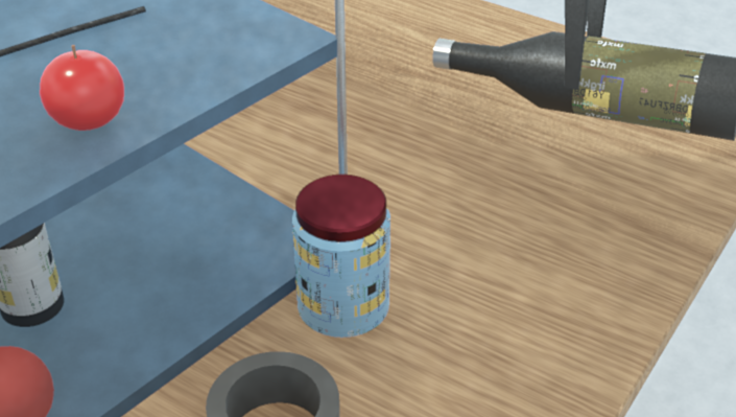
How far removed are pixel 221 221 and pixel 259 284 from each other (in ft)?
0.340

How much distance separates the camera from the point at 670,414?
2.042 meters

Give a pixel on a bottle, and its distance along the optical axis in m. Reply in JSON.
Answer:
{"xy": [615, 80], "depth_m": 0.951}

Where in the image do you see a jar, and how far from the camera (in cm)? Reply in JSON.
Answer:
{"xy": [341, 255], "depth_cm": 87.1}

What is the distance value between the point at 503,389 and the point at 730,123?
1.030ft

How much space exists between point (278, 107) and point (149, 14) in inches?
13.48

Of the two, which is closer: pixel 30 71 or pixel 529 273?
pixel 30 71

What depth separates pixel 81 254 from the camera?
100.5 centimetres

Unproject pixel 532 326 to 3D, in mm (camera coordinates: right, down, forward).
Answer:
(153, 110, 953)

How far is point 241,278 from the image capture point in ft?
3.211

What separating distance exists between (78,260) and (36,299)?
9.1 cm

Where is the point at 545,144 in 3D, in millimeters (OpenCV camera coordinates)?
(203, -73, 1174)

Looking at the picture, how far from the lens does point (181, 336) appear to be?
0.921 meters

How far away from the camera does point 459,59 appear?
1031mm

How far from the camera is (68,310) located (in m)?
0.946

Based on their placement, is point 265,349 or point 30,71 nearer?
point 30,71

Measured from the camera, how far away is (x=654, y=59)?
0.945 meters

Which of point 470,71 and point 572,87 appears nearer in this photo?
point 572,87

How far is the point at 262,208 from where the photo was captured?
1059 mm
